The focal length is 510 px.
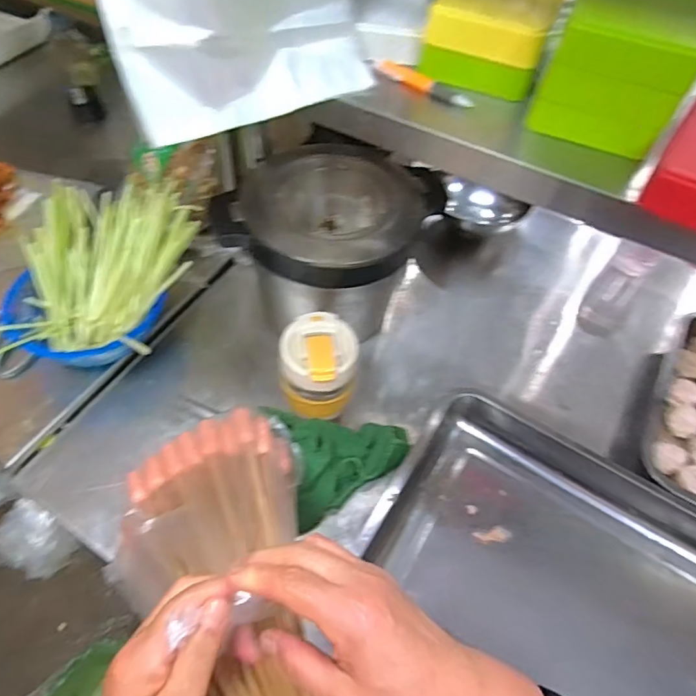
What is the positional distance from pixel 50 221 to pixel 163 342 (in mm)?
204

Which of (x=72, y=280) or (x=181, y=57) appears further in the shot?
(x=72, y=280)

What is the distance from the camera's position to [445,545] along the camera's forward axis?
1.857 feet

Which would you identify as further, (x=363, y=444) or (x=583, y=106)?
(x=363, y=444)

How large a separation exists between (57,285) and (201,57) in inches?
13.58

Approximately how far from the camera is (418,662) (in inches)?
10.82

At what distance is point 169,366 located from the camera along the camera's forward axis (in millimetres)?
632

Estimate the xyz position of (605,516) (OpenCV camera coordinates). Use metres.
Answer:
(0.282, 0.184, 0.580)

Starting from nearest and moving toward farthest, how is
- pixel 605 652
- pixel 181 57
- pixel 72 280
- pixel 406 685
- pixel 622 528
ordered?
pixel 406 685, pixel 181 57, pixel 605 652, pixel 622 528, pixel 72 280

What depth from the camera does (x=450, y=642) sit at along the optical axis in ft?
0.97

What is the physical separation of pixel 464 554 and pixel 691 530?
244mm

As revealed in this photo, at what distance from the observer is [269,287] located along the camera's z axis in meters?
0.68

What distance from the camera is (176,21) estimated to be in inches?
16.76

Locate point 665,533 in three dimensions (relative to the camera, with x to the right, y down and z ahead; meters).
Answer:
(0.341, 0.199, 0.574)

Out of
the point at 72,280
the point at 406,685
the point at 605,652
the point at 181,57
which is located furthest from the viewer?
the point at 72,280

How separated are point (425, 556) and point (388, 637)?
30.5 cm

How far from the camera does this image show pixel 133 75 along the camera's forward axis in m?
0.43

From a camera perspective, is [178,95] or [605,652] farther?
[605,652]

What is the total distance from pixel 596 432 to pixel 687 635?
217 mm

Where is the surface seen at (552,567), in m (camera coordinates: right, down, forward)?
(0.213, 0.229, 0.554)

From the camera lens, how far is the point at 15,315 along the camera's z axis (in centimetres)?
61.3

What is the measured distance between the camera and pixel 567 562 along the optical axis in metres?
0.56

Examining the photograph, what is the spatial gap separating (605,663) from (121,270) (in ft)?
2.20
